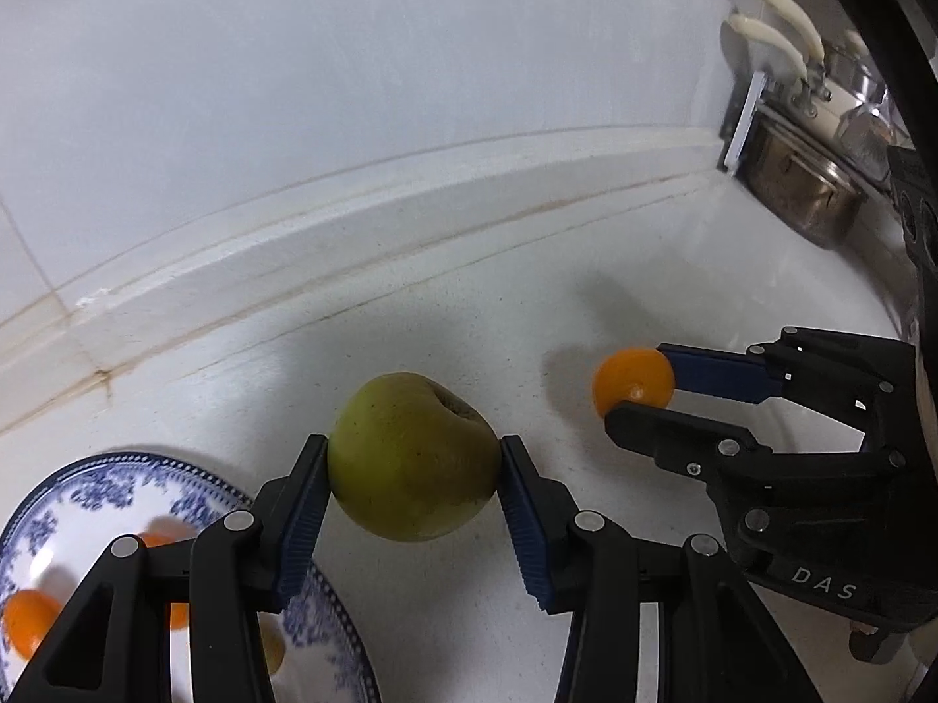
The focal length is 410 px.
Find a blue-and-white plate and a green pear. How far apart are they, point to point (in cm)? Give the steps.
Blue-and-white plate: at (88, 487), depth ≈ 14.2 cm
Green pear: at (411, 457), depth ≈ 9.4 cm
Offset in the image plane ≈ 16.5 cm
Depth offset = 14.2 - 9.4 = 4.8 cm
Distance = sqrt(offset in the image plane^2 + depth offset^2) = sqrt(16.5^2 + 4.8^2) = 17.2 cm
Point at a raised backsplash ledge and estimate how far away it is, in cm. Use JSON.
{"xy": [352, 236], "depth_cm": 23.3}
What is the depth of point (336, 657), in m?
0.110
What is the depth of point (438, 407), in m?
0.103
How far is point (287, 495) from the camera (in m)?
0.088
